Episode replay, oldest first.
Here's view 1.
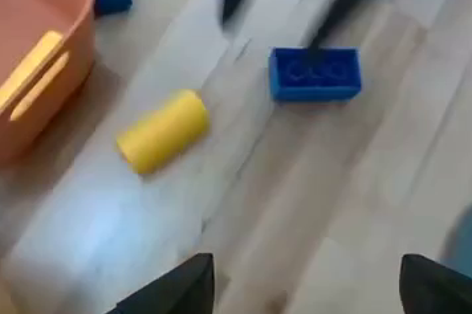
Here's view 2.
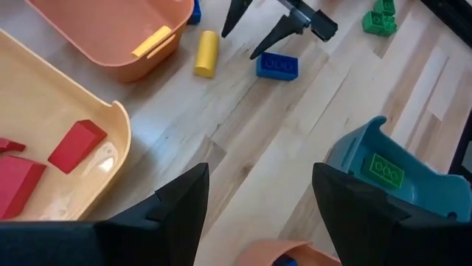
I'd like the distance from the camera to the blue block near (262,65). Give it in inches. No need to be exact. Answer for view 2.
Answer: 15 inches
